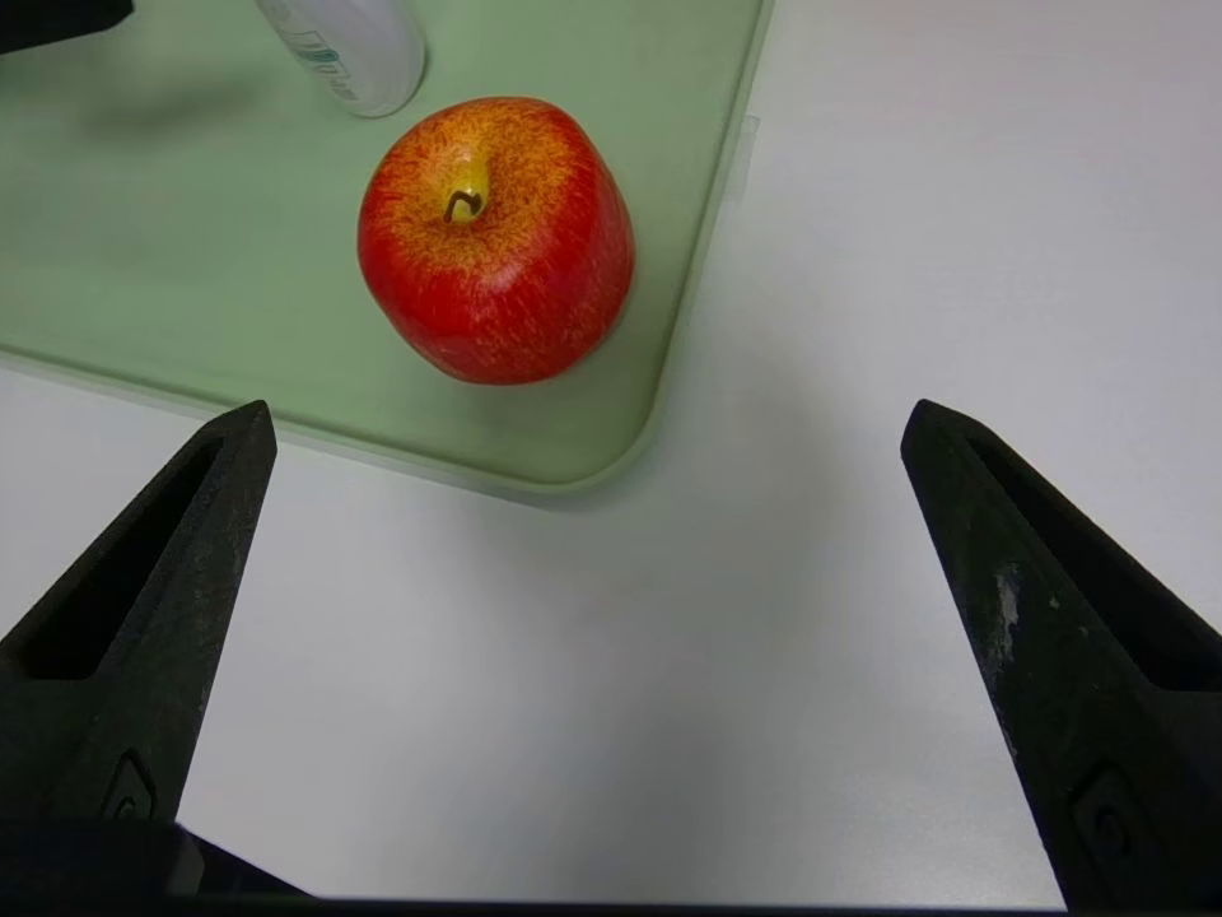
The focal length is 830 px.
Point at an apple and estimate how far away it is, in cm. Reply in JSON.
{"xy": [493, 240], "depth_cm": 21.0}
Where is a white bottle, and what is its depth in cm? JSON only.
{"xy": [351, 40], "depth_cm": 28.6}
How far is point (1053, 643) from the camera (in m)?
0.077
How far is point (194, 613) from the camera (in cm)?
9.2
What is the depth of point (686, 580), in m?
0.247
